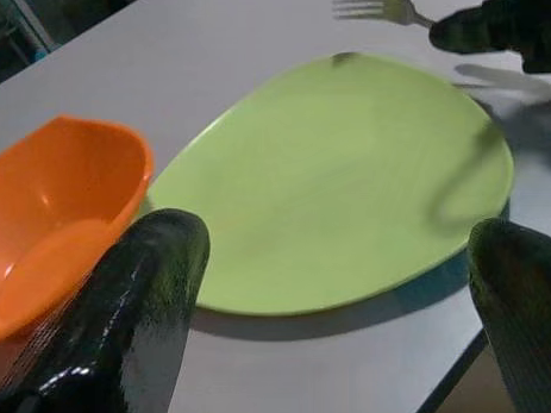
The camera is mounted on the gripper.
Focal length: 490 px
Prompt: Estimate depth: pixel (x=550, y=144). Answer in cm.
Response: 24.5

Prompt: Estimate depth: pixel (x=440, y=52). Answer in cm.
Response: 33.1

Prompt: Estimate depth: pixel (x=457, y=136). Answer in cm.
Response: 26.3

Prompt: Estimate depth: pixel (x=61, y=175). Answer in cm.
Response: 35.0

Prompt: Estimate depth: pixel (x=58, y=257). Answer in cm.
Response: 32.4

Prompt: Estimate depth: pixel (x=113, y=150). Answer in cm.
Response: 32.4

